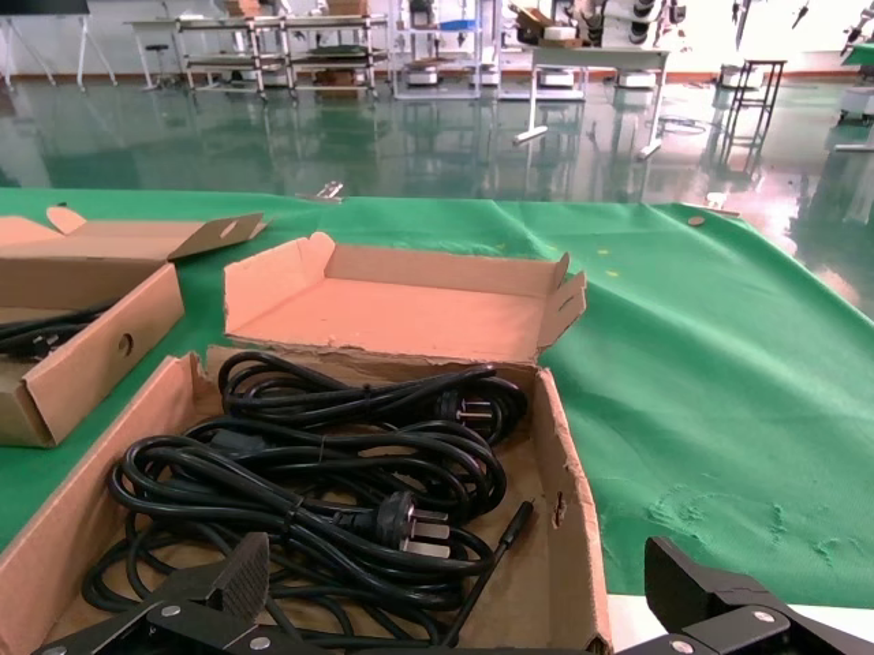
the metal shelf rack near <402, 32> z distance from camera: 4485 mm
